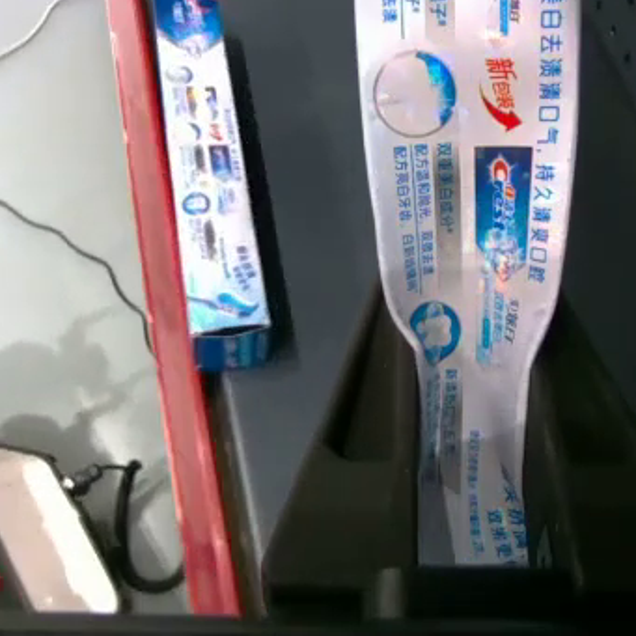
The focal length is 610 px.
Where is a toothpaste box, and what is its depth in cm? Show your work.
Location: (217, 237)
Edge pixels: (172, 175), (242, 165)
Size in pixels = √((242 − 172)² + (175 − 165)²) = 71 px
Actual size ≈ 3.0 cm
Distance from the camera = focal length × actual size / size in pixels = 610 × 3.0 / 71 = 25.8 cm
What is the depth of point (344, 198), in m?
0.330
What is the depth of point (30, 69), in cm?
126.3
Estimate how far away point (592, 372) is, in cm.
9.7
